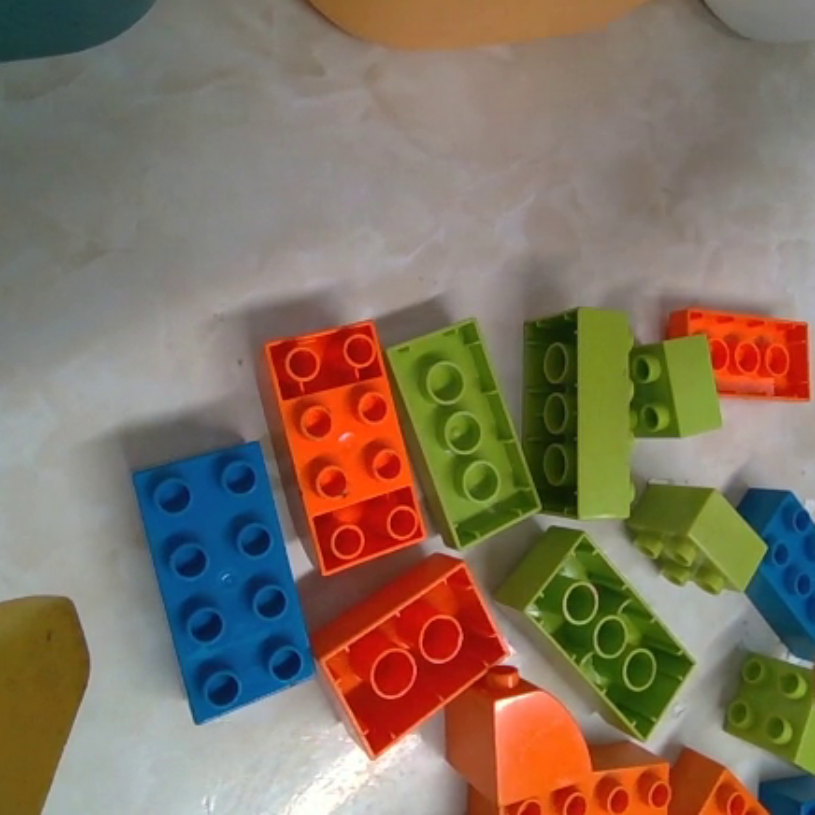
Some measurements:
Question: Ignore everything else; how wide is the small lime green plastic brick seen at column 688, row 529? Reply in plain English.
Answer: 4.5 cm wide.

Question: From the camera, how far is the blue lego seen at column 800, row 586? Reply in plain English.
Answer: Close to 26.8 cm.

Question: What is the depth value of the blue brick seen at column 210, row 520? Reply in plain English.
Answer: About 18.2 cm.

